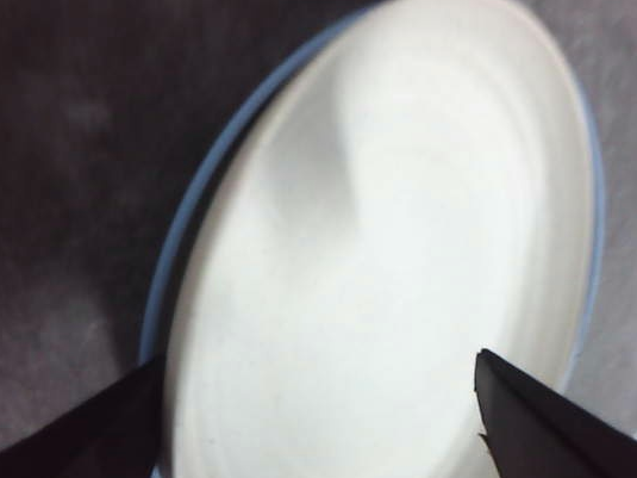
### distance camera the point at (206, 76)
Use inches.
5.8

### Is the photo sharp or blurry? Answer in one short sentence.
The photo is rather blurry.

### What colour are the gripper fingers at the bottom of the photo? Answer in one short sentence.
The gripper fingers are black.

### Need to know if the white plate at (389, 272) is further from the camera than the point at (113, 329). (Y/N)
Y

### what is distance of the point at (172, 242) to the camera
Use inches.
6.1

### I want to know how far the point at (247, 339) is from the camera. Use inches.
6.0

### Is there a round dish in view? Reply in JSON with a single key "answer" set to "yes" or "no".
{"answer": "yes"}

